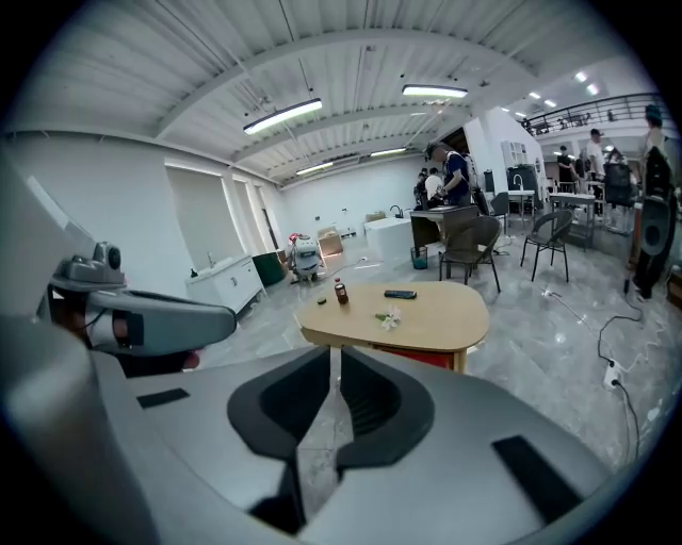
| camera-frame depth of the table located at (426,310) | 0.7 m |
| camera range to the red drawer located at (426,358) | 0.5 m |
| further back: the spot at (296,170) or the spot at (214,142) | The spot at (296,170) |
